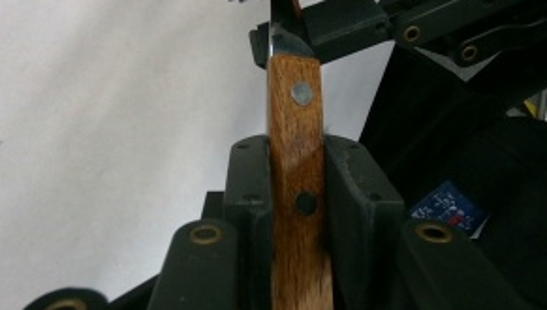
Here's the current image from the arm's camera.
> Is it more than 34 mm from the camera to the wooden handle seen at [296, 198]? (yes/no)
Yes.
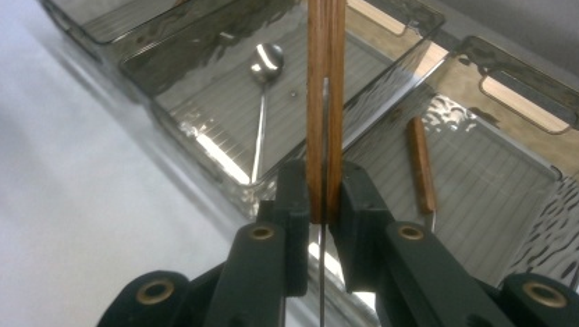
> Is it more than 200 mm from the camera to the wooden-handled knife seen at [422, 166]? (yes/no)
Yes.
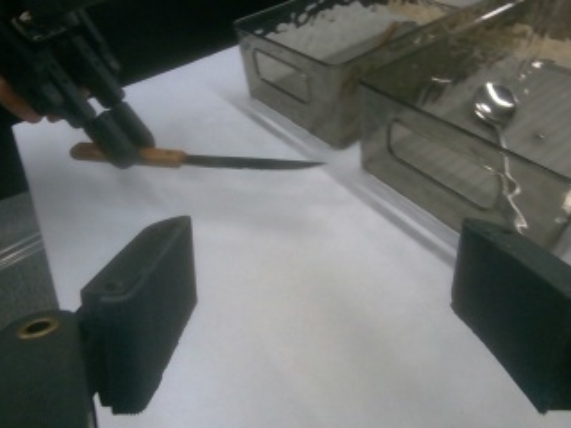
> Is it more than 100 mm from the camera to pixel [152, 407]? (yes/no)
Yes.
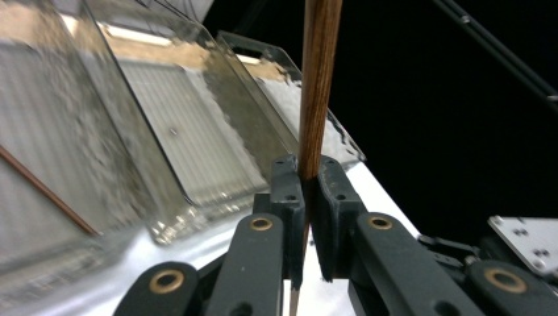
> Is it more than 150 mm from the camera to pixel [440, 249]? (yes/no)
Yes.
